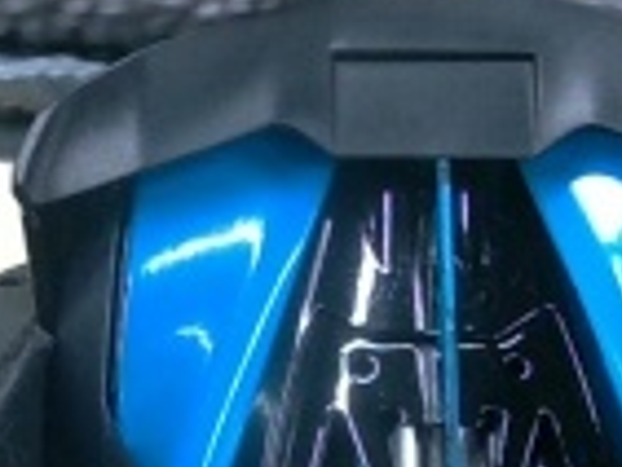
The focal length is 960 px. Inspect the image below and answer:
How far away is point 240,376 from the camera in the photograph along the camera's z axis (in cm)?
7.3

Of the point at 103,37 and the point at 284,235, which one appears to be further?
the point at 103,37

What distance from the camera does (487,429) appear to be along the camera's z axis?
0.072 meters

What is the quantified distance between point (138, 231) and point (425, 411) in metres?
0.026

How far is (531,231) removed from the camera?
73mm

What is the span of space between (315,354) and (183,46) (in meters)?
0.026

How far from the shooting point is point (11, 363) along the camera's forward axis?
74 mm

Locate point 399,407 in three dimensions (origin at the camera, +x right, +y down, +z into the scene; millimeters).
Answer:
(7, 13, 73)

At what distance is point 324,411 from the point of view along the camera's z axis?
2.86 inches

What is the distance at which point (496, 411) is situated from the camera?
7.2 cm

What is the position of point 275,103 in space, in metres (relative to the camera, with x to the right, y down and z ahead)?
(-0.003, -0.010, 0.072)

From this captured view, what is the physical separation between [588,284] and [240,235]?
0.088ft

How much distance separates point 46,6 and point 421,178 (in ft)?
0.159

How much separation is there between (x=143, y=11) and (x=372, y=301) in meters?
0.041

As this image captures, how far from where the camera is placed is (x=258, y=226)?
0.243 ft

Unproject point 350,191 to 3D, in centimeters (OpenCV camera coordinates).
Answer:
(0.3, -0.3, 7.4)

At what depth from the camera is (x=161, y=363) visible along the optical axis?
0.074 metres

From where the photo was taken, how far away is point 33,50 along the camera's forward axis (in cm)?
9.8
